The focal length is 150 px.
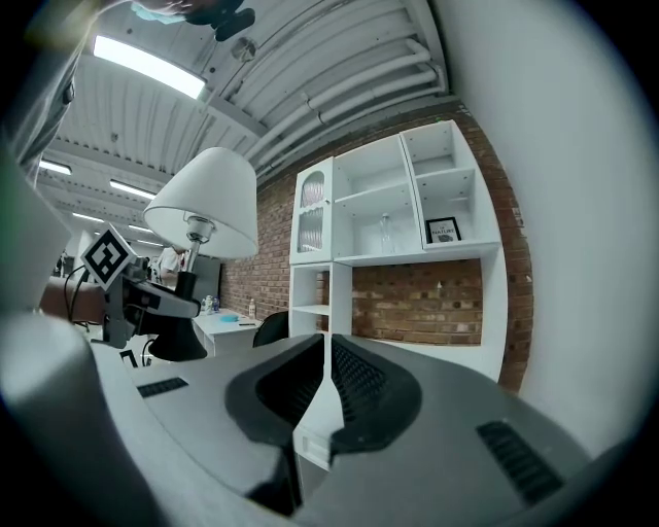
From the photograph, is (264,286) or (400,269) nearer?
(400,269)

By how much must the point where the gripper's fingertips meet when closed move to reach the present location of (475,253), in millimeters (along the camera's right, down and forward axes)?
(589, -81, 390)

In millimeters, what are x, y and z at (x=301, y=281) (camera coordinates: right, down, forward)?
(-182, 127, 925)

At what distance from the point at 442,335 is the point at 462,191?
730 mm

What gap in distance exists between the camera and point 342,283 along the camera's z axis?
806 mm

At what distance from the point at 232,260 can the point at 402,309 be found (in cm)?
224.4

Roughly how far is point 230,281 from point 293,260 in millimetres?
1703

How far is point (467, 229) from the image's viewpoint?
0.61 meters

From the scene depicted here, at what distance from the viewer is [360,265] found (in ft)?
2.77

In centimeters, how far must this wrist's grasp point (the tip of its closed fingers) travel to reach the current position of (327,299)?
99.6

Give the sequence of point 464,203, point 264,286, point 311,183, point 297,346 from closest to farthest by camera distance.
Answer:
point 297,346, point 464,203, point 311,183, point 264,286

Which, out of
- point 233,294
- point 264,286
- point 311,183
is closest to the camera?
point 311,183

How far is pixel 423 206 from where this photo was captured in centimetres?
74.7

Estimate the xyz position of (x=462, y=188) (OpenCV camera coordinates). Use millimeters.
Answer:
(616, -336, 561)

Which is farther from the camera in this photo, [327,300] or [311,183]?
[327,300]

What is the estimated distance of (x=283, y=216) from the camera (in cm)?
152.1

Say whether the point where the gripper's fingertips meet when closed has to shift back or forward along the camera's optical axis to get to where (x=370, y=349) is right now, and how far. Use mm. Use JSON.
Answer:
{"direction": "back", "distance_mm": 27}

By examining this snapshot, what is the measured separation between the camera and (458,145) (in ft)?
1.69

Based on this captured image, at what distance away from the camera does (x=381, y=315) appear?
864mm

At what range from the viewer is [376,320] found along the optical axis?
875 millimetres

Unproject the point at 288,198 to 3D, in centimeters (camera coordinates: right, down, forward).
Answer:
(-44.3, -65.3, 153.0)

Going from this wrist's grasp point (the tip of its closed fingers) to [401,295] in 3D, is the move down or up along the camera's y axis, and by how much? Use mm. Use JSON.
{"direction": "down", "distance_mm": 146}

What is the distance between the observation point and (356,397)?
0.07 metres

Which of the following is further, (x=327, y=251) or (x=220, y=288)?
(x=220, y=288)

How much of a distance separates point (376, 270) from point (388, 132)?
1.11 metres

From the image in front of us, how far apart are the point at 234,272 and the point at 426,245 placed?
88.29 inches

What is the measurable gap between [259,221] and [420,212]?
1.75 meters
